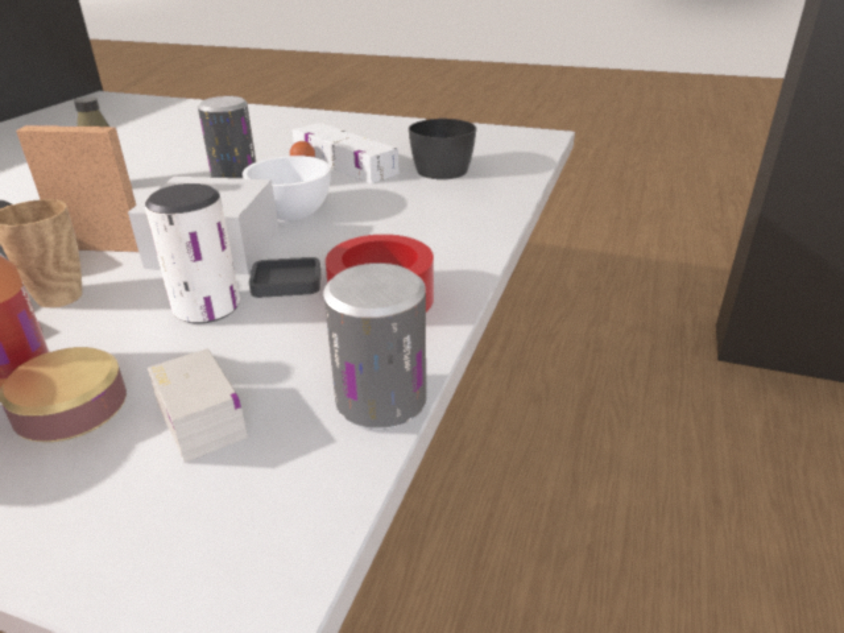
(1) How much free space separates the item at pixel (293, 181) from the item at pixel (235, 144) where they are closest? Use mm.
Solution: Around 41 mm
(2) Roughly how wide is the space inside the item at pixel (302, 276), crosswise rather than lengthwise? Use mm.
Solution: Around 51 mm
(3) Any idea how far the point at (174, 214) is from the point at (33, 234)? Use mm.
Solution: Around 155 mm
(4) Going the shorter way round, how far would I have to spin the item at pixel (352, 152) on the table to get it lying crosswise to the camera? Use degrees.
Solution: Around 46 degrees
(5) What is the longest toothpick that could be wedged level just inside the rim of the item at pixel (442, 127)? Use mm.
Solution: Around 97 mm
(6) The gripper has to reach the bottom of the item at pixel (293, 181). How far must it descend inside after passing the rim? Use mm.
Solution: Around 53 mm
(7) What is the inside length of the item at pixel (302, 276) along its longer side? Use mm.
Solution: Around 64 mm
